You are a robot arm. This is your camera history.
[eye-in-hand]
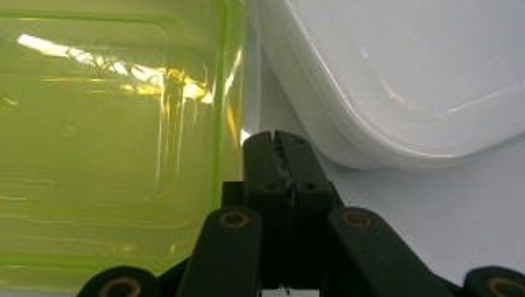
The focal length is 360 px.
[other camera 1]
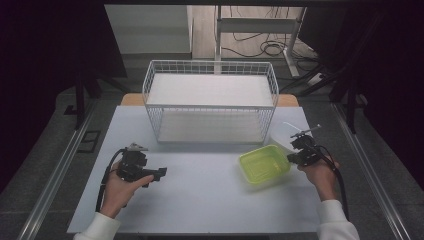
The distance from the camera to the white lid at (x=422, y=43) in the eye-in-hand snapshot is 0.175 m.
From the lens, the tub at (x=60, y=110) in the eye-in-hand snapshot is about 0.153 m away.
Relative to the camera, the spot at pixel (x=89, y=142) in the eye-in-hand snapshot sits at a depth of 0.151 m.
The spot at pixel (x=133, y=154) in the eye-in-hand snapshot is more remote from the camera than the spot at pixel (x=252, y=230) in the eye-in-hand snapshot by 0.083 m.
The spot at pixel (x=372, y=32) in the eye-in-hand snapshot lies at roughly 0.176 m from the camera.
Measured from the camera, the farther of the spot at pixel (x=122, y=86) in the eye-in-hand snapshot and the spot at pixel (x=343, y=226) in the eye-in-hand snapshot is the spot at pixel (x=122, y=86) in the eye-in-hand snapshot.
